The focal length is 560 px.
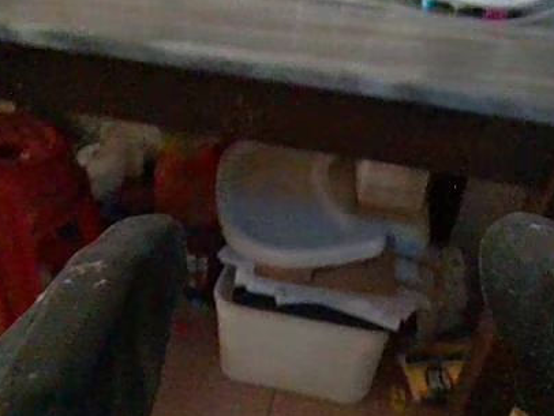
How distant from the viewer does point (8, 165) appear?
30.20 inches

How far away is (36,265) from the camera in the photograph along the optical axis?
2.582 feet

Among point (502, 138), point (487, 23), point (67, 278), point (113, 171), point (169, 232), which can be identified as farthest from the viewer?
point (113, 171)

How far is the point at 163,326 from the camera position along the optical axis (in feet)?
0.286

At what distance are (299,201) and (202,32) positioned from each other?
0.516 metres

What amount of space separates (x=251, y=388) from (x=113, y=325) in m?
0.993

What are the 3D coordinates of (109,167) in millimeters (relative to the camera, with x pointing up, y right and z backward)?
(80, -325, -1096)

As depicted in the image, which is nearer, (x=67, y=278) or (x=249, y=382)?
(x=67, y=278)

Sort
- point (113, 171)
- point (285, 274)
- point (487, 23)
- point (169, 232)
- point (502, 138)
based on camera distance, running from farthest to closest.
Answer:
point (113, 171), point (285, 274), point (487, 23), point (502, 138), point (169, 232)

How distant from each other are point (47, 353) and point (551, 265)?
0.219 feet

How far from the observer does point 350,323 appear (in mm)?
896

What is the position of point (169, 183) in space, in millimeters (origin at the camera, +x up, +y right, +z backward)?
(48, -208, -1091)

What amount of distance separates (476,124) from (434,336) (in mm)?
556

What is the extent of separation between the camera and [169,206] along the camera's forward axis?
42.97 inches

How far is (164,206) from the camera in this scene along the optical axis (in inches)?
43.18

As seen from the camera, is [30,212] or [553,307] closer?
[553,307]

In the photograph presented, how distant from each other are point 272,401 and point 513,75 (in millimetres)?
702

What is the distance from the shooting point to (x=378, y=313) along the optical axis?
0.875 meters

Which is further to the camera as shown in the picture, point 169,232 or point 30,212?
point 30,212

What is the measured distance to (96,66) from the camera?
0.522 meters

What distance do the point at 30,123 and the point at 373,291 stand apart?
0.598 metres

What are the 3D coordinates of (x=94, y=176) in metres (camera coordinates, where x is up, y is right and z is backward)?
(0.060, -0.347, -1.074)

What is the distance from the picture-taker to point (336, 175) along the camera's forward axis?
1105mm
